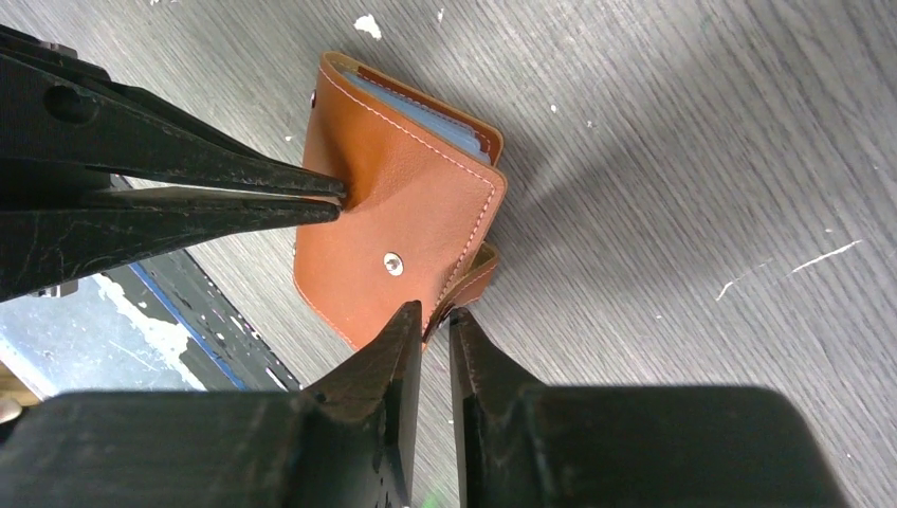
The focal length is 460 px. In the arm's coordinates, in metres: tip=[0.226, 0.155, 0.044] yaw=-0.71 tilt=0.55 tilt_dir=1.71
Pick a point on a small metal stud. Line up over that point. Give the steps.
Small metal stud: pixel (394, 265)
Spot straight below the gripper: (438, 308)
Error right in the image ≈ -0.021 m
Error up in the image ≈ 0.008 m
Image right, in the arm's axes = (cos(yaw), sin(yaw)) = (cos(-0.71), sin(-0.71)) = (0.758, -0.652)
Image up, in the arm's axes = (-sin(yaw), cos(yaw)) = (0.652, 0.758)
Move = error right · image right + error up · image up = -0.021 · (0.758, -0.652) + 0.008 · (0.652, 0.758) = (-0.011, 0.020) m
Target = tip + move = (0.226, 0.155) + (-0.011, 0.020) = (0.215, 0.175) m
Distance to move = √((-0.011)² + 0.020²) = 0.023 m
Lined up before moving (within 0.02 m)? 0.023 ≥ 0.02, so no
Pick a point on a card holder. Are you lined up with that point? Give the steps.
Card holder: pixel (413, 153)
Spot straight below the gripper: (438, 308)
Error right in the image ≈ -0.013 m
Error up in the image ≈ 0.048 m
Image right, in the arm's axes = (cos(yaw), sin(yaw)) = (cos(-0.71), sin(-0.71)) = (0.758, -0.652)
Image up, in the arm's axes = (-sin(yaw), cos(yaw)) = (0.652, 0.758)
Move = error right · image right + error up · image up = -0.013 · (0.758, -0.652) + 0.048 · (0.652, 0.758) = (0.021, 0.045) m
Target = tip + move = (0.226, 0.155) + (0.021, 0.045) = (0.247, 0.200) m
Distance to move = √(0.021² + 0.045²) = 0.050 m
Lined up (within 0.02 m)? 0.050 ≥ 0.02, so no
